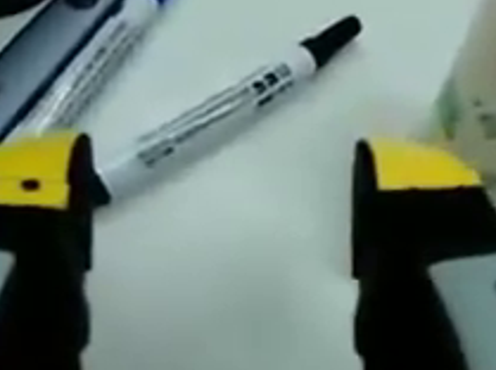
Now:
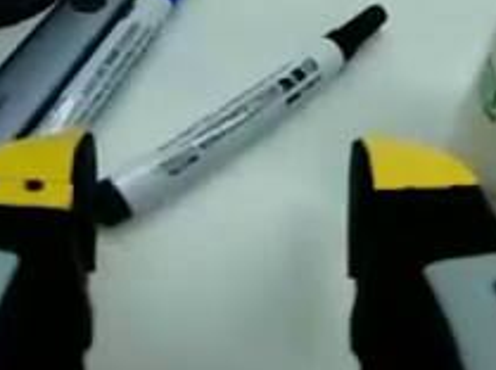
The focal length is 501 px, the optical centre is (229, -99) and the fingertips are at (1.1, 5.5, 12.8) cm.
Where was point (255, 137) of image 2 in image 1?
[229, 134]
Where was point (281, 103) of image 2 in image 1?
[253, 104]
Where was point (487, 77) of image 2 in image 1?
[448, 95]
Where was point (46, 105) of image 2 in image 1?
[37, 94]
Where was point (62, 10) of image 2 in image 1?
[57, 5]
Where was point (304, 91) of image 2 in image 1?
[276, 94]
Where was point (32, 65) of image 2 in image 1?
[26, 56]
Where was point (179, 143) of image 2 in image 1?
[158, 135]
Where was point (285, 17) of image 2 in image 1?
[267, 21]
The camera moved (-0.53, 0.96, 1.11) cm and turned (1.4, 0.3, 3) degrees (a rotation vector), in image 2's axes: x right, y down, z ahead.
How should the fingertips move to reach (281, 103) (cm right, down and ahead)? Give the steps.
Same point in image 1: (253, 104)
Lens distortion: large, but it has little effect on this depth
Without the rotation = (253, 104) rotated by (-1.4, -0.3, -3) degrees = (262, 117)
Shift in x = 262 - 281 = -19 px
Pixels from centre = 262 - 229 = 33 px
Depth = (focal length × move right - pixels from centre × move ahead) / shift = (501 × (-0.53) - 33 × 1.11) / (-19) = (-265.53 - 36.63) / (-19) = -302.16 / (-19) = 15.9 cm
Right of the camera ≈ 1.8 cm
Down from the camera ≈ 6.8 cm
Offset = (right, down, depth) - fingertips = (1.8, 6.8, 15.9) - (1.1, 5.5, 12.8) = (0.7, 1.3, 3.1) cm
Would closing now pinch that exact spot? no
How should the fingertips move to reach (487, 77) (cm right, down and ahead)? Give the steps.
Same point in image 1: (448, 95)
Lens distortion: too large to triangulate
Estimated depth ≈ 13.5 cm
Right of the camera ≈ 8.1 cm
Down from the camera ≈ 5.5 cm
Offset = (right, down, depth) - fingertips = (8.1, 5.5, 13.5) - (1.1, 5.5, 12.8) = (7.0, 0.0, 0.7) cm
Would closing now pinch that exact spot? no
